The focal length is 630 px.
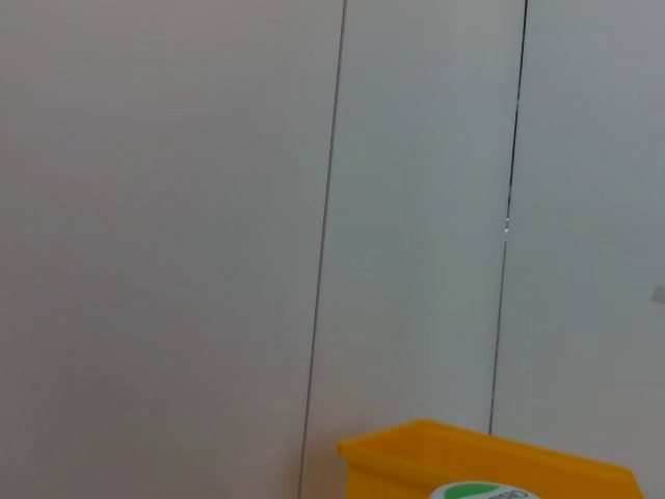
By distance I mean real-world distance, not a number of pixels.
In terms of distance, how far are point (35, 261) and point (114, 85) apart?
0.111 metres

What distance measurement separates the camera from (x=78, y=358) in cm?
36.9

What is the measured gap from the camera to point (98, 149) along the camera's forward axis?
0.368m

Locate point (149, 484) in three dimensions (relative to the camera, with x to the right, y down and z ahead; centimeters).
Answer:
(-11.5, 15.2, 41.6)

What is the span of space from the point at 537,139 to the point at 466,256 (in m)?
0.201

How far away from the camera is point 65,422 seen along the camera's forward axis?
366mm

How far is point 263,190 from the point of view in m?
0.477

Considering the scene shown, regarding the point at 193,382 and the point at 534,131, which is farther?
the point at 534,131

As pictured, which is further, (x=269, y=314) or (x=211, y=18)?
(x=269, y=314)

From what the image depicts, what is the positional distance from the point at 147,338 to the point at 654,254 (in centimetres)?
62.5

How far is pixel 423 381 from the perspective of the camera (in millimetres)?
705

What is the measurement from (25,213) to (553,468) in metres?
0.434

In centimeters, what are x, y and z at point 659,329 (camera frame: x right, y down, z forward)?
(39.4, 9.1, 75.6)

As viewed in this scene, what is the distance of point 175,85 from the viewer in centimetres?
40.6

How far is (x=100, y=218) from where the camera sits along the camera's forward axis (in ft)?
1.224

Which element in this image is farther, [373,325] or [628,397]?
[628,397]

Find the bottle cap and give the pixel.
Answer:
(479, 491)

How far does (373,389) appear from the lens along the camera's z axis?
2.039 feet
